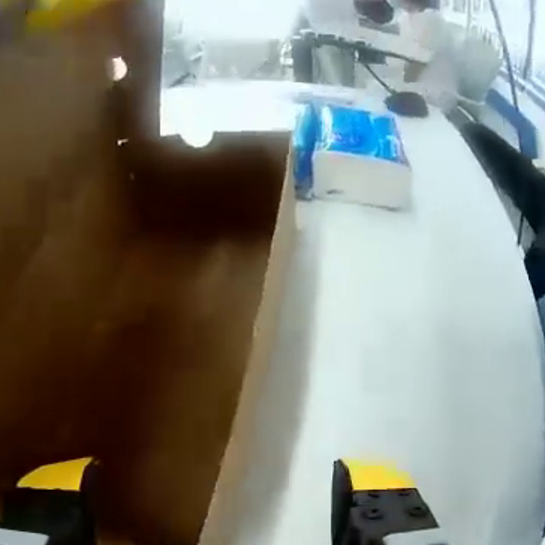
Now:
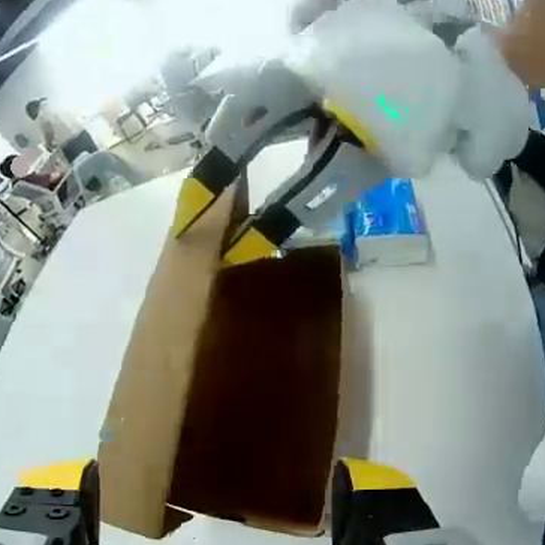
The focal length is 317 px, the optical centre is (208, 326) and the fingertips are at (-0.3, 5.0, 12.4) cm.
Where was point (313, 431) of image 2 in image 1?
[196, 420]
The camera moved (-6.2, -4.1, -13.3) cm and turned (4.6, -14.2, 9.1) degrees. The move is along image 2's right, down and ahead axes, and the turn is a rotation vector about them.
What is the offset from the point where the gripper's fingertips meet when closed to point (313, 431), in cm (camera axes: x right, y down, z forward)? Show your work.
Match in image 1: (196, 420)
Lens distortion: too large to triangulate
Depth by eye ~ 31.7 cm
Right of the camera ~ 11.5 cm
Down from the camera ~ 11.4 cm
From the fingertips = (right, down, depth) - fingertips = (11.5, 11.4, 31.7) - (-0.3, 5.0, 12.4) = (11.8, 6.4, 19.3) cm
Between the fingers? no
